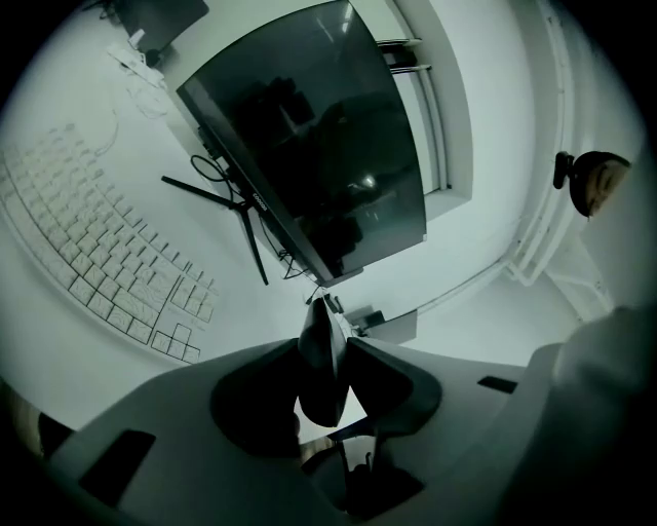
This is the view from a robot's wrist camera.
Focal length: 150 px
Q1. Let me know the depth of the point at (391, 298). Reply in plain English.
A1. Maybe 110.9 cm.

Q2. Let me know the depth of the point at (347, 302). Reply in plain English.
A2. Maybe 101.0 cm.

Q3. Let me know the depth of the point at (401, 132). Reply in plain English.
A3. Maybe 22.9 cm.

